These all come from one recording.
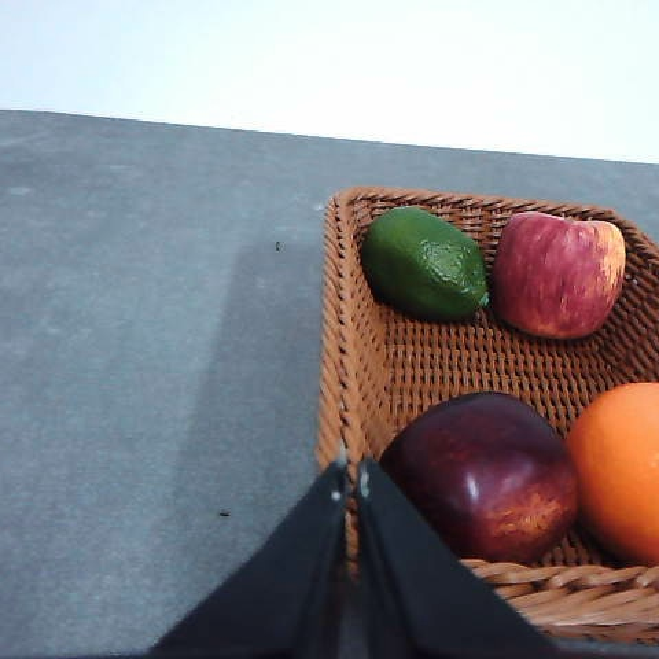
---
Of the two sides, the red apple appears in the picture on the right.
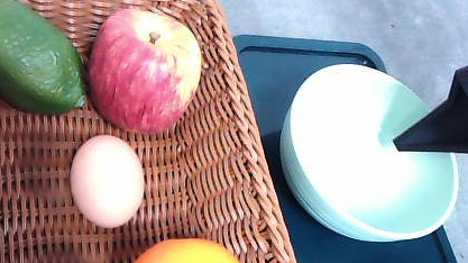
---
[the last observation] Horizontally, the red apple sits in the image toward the left.
